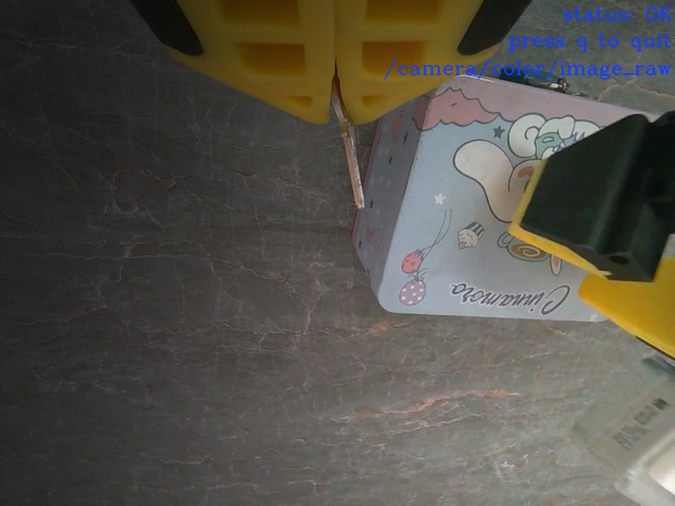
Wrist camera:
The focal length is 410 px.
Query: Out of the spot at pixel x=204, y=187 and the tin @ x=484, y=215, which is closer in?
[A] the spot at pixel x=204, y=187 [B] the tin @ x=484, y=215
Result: [B] the tin @ x=484, y=215
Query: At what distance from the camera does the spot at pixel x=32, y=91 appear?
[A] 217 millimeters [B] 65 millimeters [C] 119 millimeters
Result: [A] 217 millimeters
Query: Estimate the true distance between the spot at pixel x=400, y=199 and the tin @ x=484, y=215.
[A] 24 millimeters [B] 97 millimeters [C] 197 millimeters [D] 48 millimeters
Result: [D] 48 millimeters
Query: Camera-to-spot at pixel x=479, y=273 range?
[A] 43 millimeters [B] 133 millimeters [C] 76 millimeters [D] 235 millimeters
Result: [D] 235 millimeters
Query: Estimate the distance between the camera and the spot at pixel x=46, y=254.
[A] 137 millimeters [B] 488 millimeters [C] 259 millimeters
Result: [C] 259 millimeters
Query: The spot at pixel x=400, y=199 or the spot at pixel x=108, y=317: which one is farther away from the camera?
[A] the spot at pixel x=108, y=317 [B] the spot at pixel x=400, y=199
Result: [A] the spot at pixel x=108, y=317
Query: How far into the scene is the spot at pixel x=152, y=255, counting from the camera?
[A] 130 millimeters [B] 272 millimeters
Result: [B] 272 millimeters
